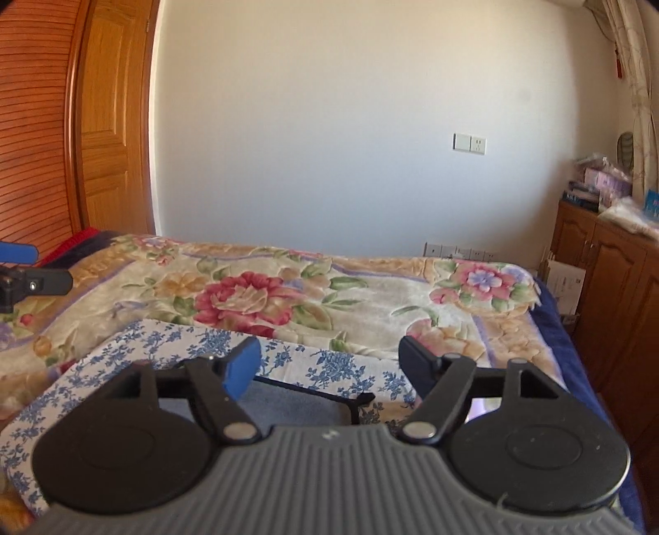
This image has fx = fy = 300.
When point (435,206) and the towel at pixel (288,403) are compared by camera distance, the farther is point (435,206).
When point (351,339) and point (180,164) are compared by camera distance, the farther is point (180,164).
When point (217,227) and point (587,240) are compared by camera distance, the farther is point (217,227).
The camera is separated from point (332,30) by 1.22 metres.
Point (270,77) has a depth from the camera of 1.38 metres.
